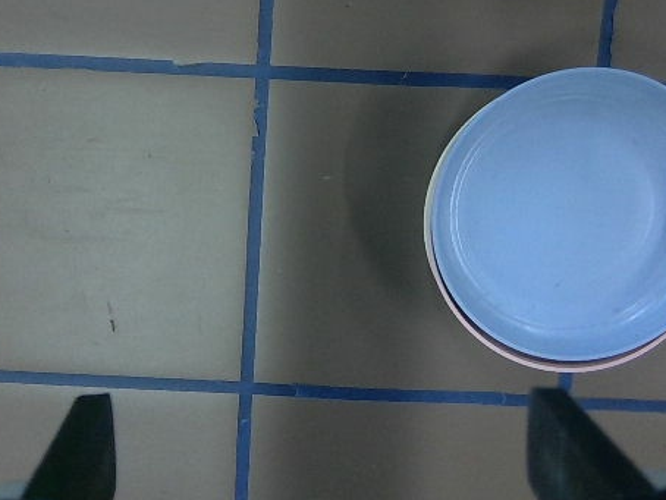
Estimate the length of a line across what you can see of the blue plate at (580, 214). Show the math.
True span: about 20.3 cm
Edges: (579, 69), (579, 359)
Span in pixels = 359 - 69 = 290 px
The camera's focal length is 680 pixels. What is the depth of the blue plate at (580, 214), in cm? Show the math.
Distance = focal length * true span / span in pixels = 680 * 20.3 / 290 = 47.6 cm
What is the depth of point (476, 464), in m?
0.529
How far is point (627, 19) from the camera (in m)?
0.483
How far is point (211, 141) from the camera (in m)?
0.496
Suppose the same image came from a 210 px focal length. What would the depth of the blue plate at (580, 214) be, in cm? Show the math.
Distance = focal length * true span / span in pixels = 210 * 20.3 / 290 = 14.7 cm
